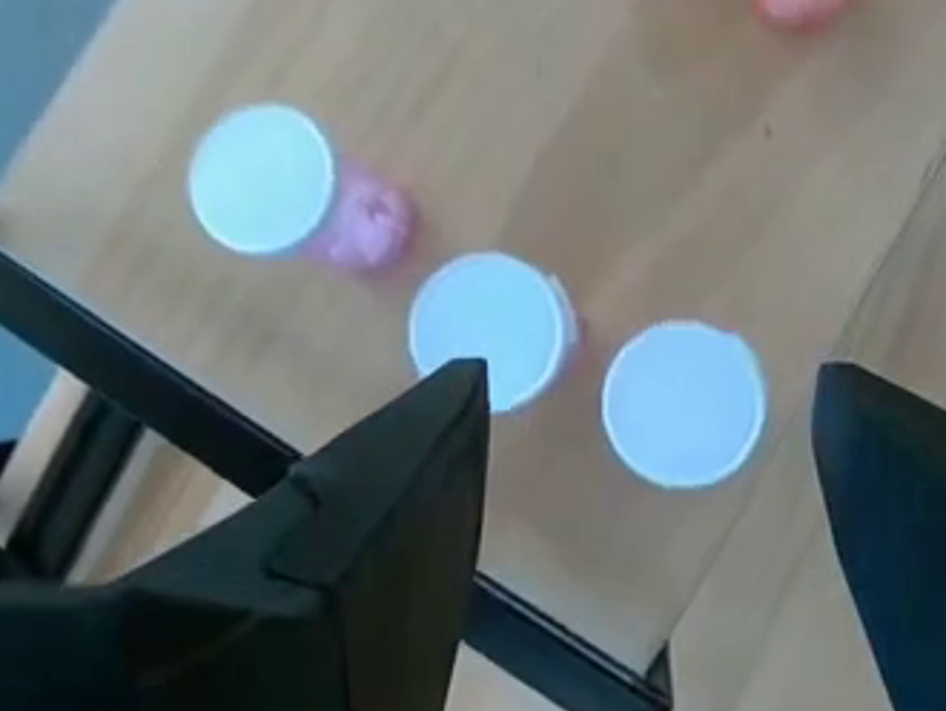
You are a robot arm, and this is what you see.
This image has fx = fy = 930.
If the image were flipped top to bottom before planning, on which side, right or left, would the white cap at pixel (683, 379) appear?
Right.
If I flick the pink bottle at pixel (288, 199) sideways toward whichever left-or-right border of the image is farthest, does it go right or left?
Right.
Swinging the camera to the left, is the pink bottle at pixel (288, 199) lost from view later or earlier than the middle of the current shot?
Later.
